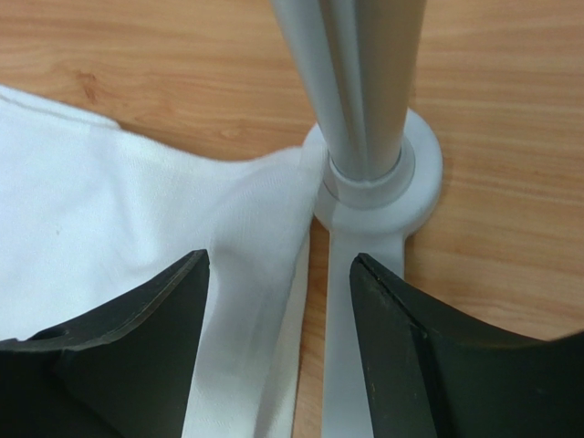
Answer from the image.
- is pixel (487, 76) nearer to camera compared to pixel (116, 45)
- Yes.
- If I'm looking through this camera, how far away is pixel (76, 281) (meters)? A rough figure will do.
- 0.21 m.
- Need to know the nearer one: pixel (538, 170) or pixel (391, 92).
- Pixel (391, 92).
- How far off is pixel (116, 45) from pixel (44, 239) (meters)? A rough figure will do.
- 0.12 m.
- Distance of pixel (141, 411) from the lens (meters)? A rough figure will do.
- 0.08 m.
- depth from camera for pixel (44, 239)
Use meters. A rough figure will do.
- 0.22 m.
